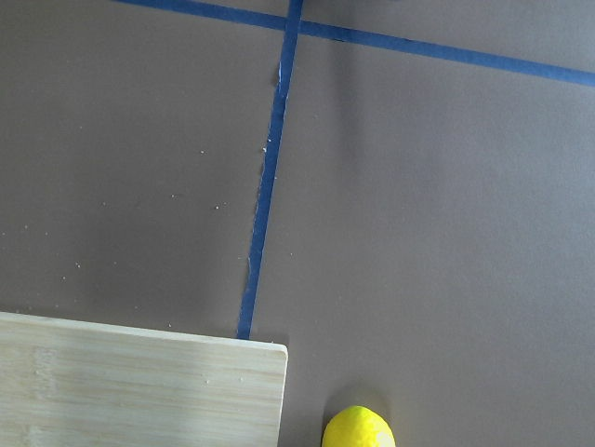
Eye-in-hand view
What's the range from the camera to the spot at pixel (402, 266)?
33 cm

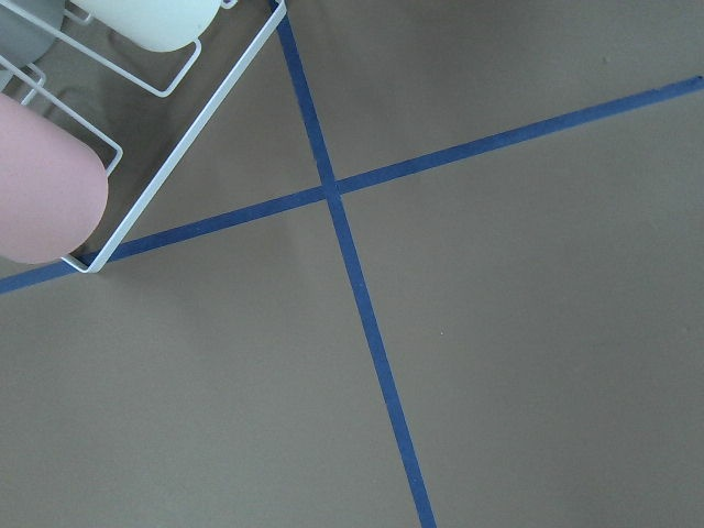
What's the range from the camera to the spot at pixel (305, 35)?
35 cm

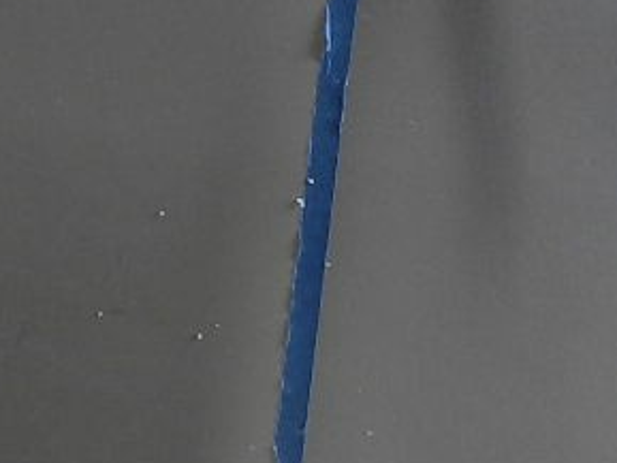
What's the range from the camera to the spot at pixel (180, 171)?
34 cm

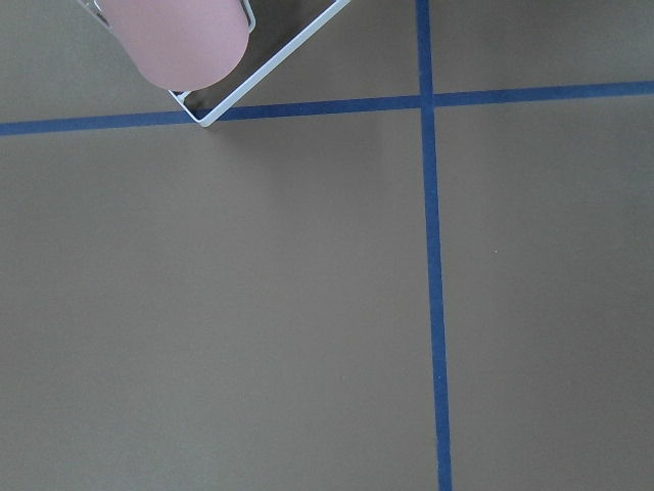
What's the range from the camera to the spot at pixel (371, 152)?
36 cm

